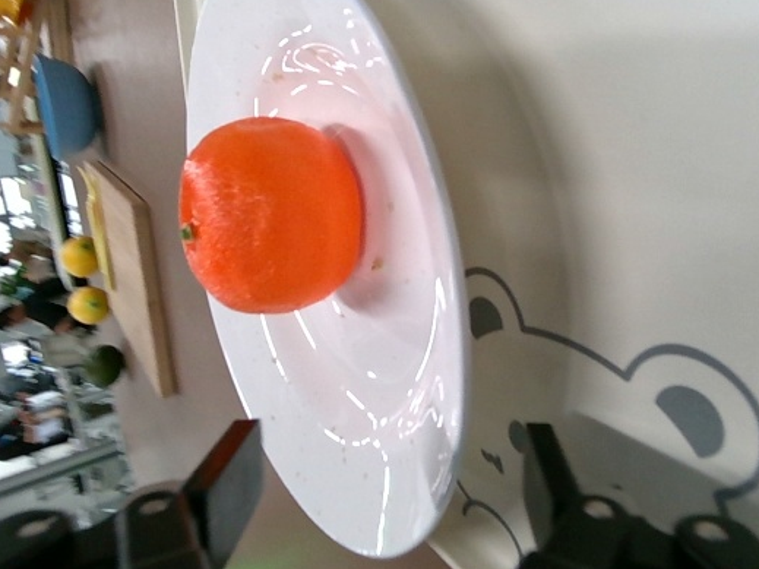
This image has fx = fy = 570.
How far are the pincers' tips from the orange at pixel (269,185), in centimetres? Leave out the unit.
9.2
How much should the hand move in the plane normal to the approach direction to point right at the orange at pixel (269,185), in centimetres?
left 4.3, then up 7.4
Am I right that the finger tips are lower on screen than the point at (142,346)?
yes
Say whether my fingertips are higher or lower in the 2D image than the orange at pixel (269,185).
lower
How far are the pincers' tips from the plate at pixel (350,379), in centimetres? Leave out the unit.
8.3
